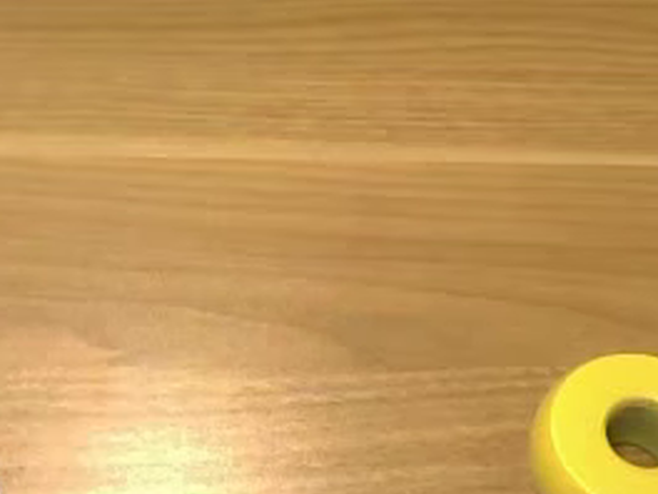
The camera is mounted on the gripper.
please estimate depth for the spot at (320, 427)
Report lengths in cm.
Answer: around 24.4 centimetres
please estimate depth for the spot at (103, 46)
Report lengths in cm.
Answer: around 35.3 centimetres
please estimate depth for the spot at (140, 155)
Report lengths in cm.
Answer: around 31.4 centimetres
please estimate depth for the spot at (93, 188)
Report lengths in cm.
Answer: around 30.4 centimetres
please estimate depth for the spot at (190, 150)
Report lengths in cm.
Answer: around 31.4 centimetres
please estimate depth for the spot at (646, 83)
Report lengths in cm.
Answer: around 32.9 centimetres
